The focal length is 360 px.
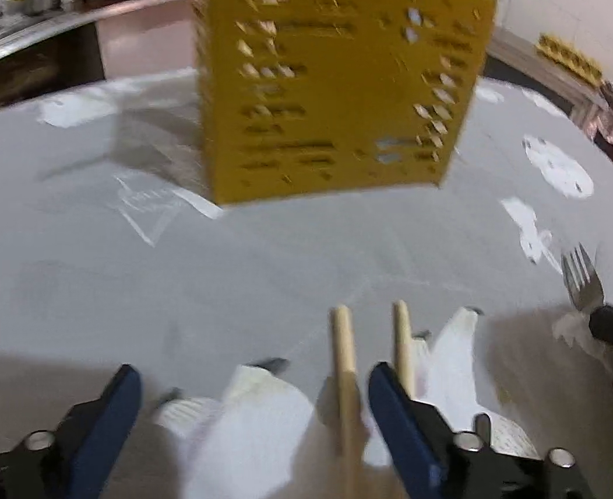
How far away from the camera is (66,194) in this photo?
0.17 metres

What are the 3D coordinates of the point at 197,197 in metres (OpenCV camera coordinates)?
(-0.058, -0.029, 0.187)

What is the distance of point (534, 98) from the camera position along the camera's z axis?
1.466 feet

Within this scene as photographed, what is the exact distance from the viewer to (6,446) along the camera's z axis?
0.279 ft

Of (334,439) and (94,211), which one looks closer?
(334,439)

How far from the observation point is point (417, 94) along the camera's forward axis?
175 millimetres

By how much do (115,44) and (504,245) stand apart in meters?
0.97

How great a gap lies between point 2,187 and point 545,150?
485 mm

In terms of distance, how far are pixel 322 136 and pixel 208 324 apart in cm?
10.7

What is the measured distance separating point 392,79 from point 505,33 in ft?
4.90

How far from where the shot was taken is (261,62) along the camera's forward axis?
0.14 meters

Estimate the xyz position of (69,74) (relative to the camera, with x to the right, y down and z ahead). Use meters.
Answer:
(-0.629, -0.506, 0.755)

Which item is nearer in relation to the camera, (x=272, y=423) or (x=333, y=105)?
(x=272, y=423)

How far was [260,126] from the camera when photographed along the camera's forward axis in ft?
0.53

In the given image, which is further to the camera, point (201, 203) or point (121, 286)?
point (201, 203)

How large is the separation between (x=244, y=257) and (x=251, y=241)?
1.1 cm

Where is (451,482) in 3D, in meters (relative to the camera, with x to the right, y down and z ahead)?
(0.035, 0.051, 0.065)

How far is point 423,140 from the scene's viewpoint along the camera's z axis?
0.20 m

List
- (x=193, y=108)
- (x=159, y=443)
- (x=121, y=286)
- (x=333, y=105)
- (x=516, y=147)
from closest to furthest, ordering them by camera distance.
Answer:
(x=159, y=443) → (x=121, y=286) → (x=333, y=105) → (x=193, y=108) → (x=516, y=147)

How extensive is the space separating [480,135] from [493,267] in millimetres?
167

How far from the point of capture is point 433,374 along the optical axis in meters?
0.14

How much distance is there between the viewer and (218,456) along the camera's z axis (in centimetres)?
10.5

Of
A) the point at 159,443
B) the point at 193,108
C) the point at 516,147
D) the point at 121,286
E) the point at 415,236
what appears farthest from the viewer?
the point at 516,147
